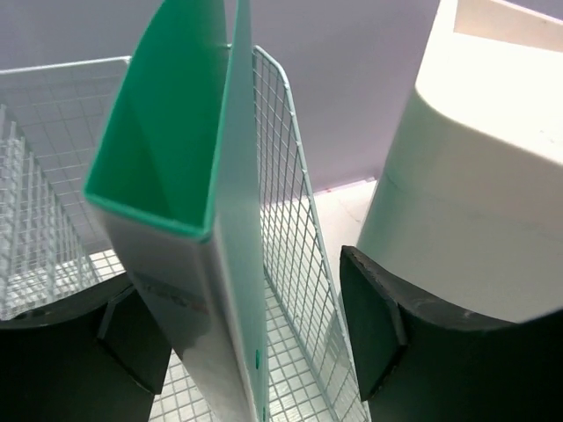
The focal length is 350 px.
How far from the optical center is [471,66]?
0.285 meters

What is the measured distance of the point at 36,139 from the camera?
26.5 centimetres

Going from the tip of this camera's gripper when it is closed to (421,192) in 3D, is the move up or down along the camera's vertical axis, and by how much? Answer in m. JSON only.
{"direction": "up", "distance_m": 0.028}

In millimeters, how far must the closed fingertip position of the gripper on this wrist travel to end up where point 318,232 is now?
96

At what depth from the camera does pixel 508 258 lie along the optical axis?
0.181 m

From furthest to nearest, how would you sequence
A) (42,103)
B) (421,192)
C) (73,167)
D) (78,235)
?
1. (78,235)
2. (73,167)
3. (42,103)
4. (421,192)

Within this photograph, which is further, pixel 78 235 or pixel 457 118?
pixel 78 235

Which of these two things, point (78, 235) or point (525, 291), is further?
point (78, 235)

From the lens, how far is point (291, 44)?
1.165 feet

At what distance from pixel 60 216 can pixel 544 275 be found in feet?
1.176

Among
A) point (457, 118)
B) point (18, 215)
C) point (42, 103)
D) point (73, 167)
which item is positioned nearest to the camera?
point (457, 118)

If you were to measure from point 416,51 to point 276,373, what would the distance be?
408mm

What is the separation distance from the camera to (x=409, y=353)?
72 millimetres

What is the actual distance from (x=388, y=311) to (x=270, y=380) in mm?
281

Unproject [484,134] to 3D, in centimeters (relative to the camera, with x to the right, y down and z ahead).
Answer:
(9.0, -3.4, 14.8)

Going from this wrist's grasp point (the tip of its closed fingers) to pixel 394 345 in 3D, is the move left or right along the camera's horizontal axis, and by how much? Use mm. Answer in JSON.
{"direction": "right", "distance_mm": 34}

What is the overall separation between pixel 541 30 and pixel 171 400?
1.584ft

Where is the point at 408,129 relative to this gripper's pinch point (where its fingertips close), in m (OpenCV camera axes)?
(0.072, -0.059, 0.021)

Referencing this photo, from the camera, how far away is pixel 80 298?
87mm

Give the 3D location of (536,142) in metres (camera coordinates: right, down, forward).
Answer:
(0.113, -0.031, 0.148)

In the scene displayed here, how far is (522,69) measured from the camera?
0.938 feet

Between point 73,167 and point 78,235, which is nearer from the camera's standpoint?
point 73,167

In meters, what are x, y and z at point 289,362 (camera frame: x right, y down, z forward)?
(0.015, 0.149, 0.345)

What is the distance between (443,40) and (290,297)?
26.6 cm

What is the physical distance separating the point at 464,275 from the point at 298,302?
0.605 feet

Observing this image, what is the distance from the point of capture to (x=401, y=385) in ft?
0.254

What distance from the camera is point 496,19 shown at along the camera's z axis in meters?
0.322
